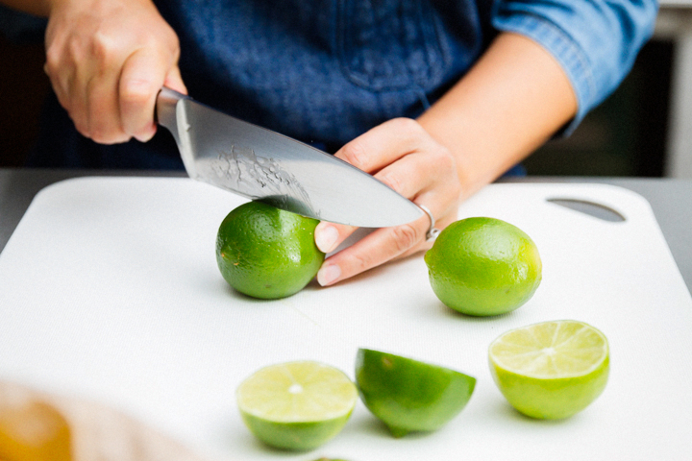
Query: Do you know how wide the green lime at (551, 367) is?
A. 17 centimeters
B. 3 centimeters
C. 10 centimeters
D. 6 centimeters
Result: D. 6 centimeters
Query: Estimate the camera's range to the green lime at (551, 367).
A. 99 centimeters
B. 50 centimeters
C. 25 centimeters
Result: B. 50 centimeters
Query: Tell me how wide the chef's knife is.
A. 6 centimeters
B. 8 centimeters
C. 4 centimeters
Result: C. 4 centimeters
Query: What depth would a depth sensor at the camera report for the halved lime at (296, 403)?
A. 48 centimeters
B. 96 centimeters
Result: A. 48 centimeters
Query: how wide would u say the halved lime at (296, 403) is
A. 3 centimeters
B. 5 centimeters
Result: B. 5 centimeters
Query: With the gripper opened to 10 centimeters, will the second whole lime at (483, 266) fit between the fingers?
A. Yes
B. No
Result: A. Yes
